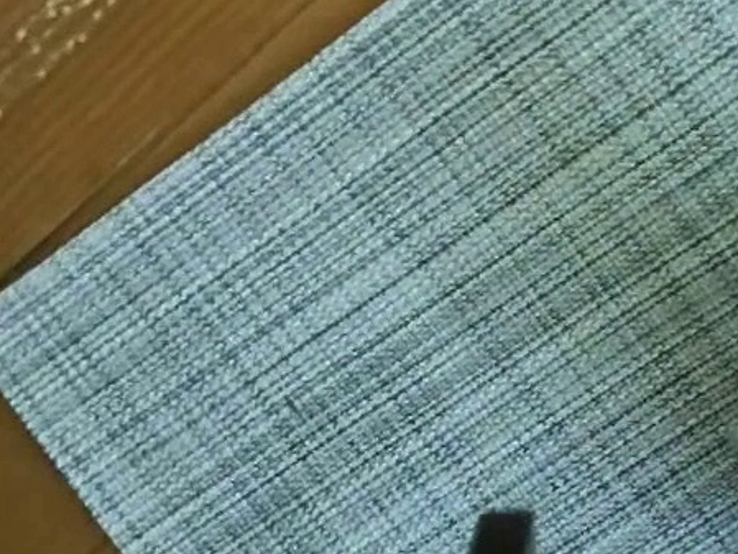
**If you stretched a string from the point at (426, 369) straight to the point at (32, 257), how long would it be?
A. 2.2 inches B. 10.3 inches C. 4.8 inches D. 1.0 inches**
C

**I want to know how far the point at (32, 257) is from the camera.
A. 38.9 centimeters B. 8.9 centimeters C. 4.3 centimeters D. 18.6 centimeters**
A

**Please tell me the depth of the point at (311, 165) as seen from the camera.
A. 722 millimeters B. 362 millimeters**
B

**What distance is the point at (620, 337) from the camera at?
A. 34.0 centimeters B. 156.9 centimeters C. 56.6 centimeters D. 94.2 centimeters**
A

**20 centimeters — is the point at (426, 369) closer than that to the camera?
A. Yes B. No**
B

